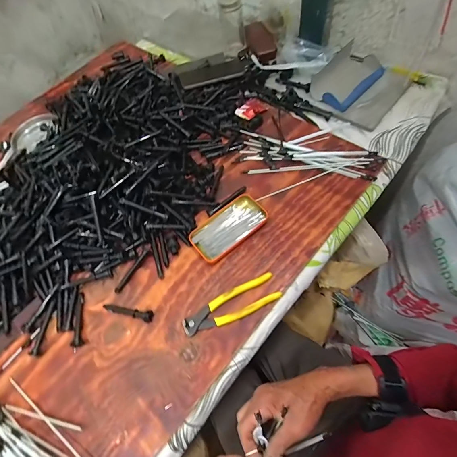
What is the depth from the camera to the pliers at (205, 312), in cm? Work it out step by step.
Opposite edges: (182, 322), (272, 276)
True size across the line of sight ≈ 16.9 cm
Size in pixels = √((272 − 182)² + (322 − 276)²) = 101 px
Focal length ≈ 290 px
Depth = focal length × true size / size in pixels = 290 × 16.9 / 101 = 48.5 cm
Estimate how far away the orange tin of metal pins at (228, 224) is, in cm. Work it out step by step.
Opposite edges: (198, 252), (259, 204)
True size across the line of sight ≈ 14.9 cm
Size in pixels = √((259 − 198)² + (252 − 204)²) = 78 px
Depth = focal length × true size / size in pixels = 290 × 14.9 / 78 = 55.4 cm
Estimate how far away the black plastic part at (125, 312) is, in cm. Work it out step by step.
Opposite edges: (103, 307), (154, 315)
True size across the line of sight ≈ 9.0 cm
Size in pixels = √((154 − 103)² + (315 − 307)²) = 52 px
Depth = focal length × true size / size in pixels = 290 × 9.0 / 52 = 50.2 cm
